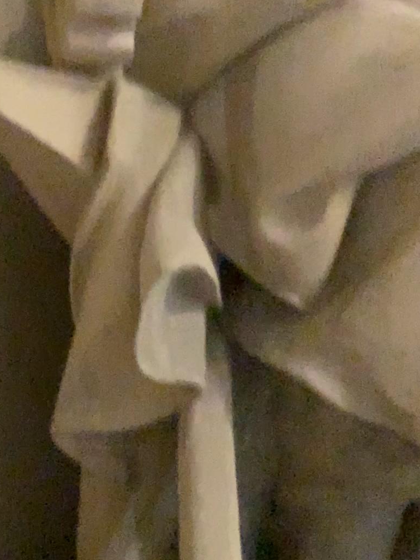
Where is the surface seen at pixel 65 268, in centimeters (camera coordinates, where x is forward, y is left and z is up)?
(227, 37, 3)

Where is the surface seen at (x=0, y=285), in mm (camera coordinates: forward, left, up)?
(2132, 515, -13)

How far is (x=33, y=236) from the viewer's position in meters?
2.22

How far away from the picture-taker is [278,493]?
1680mm

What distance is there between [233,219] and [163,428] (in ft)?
1.33

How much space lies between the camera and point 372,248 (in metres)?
1.45

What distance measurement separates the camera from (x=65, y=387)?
63.5 inches

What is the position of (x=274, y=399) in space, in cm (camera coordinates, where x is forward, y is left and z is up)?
(167, -12, -23)

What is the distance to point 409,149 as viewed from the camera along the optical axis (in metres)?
1.39

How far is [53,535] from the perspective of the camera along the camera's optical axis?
7.30ft

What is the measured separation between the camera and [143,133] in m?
1.64

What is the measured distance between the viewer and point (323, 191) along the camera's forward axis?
4.68 feet

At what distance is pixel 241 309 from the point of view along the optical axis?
1.62m

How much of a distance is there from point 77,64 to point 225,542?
885 millimetres
